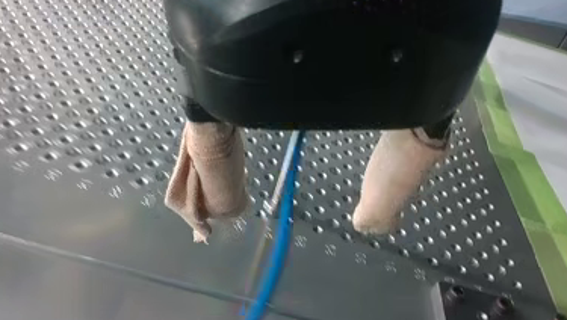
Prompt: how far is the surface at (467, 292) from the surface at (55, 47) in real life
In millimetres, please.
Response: Somewhere around 381 mm.

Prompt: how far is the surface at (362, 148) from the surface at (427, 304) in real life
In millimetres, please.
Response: Somewhere around 156 mm.

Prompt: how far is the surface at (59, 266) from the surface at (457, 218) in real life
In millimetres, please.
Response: Somewhere around 274 mm.

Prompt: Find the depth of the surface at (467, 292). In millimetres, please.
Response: The camera is 285 mm from the surface at (467, 292).

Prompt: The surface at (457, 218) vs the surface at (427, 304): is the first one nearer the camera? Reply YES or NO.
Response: NO.

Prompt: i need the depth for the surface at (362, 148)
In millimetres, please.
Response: That's 397 mm.

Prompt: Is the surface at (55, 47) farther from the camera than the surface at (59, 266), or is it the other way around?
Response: The more distant is the surface at (55, 47).

